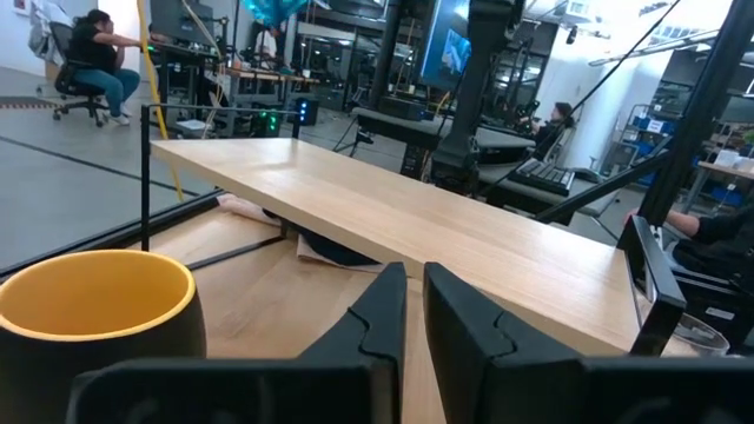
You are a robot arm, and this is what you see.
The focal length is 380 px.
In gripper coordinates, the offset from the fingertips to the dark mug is 7.1 in to the left, 3.0 in down and 3.9 in forward.
